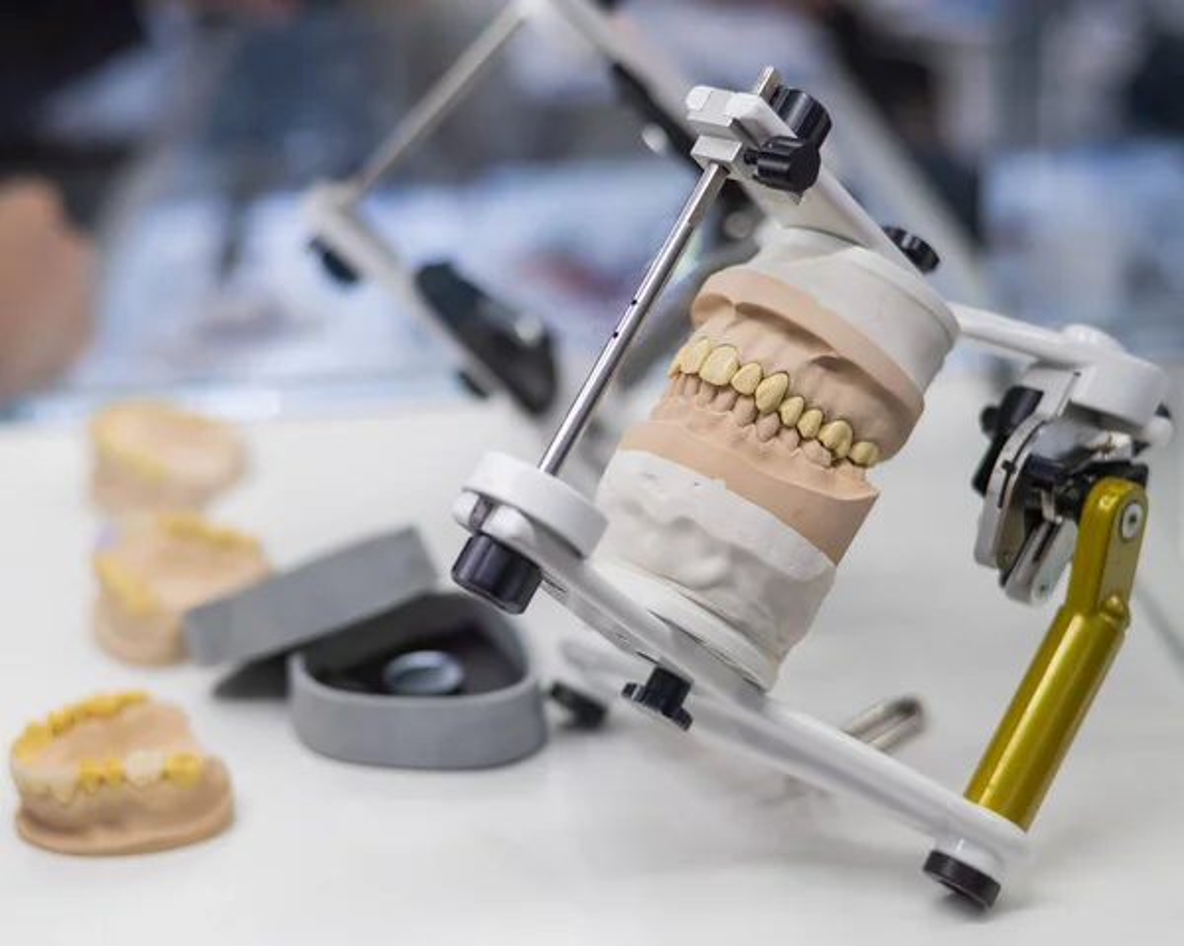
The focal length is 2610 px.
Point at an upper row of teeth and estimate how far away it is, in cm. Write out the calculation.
Location: (772, 397)
Opposite edges: (683, 346), (879, 459)
Size in pixels = sqrt((879 - 683)^2 + (459 - 346)^2) = 226 px
True size ≈ 5.9 cm
Distance from the camera = focal length * true size / size in pixels = 2610 * 5.9 / 226 = 68.1 cm
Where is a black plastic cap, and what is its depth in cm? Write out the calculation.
Location: (496, 573)
Opposite edges: (460, 553), (533, 595)
Size in pixels = sqrt((533 - 460)^2 + (595 - 553)^2) = 84 px
True size ≈ 2.0 cm
Distance from the camera = focal length * true size / size in pixels = 2610 * 2.0 / 84 = 62.1 cm
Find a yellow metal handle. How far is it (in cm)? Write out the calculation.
Location: (1066, 658)
Opposite edges: (1003, 816), (1137, 484)
Size in pixels = sqrt((1137 - 1003)^2 + (816 - 484)^2) = 358 px
True size ≈ 9.8 cm
Distance from the camera = focal length * true size / size in pixels = 2610 * 9.8 / 358 = 71.4 cm
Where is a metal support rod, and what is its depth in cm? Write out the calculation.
Location: (634, 318)
Opposite edges: (547, 473), (721, 164)
Size in pixels = sqrt((721 - 547)^2 + (473 - 164)^2) = 355 px
True size ≈ 8.9 cm
Distance from the camera = focal length * true size / size in pixels = 2610 * 8.9 / 355 = 65.4 cm
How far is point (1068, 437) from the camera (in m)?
0.734
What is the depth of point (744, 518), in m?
0.673
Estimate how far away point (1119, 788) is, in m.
0.773
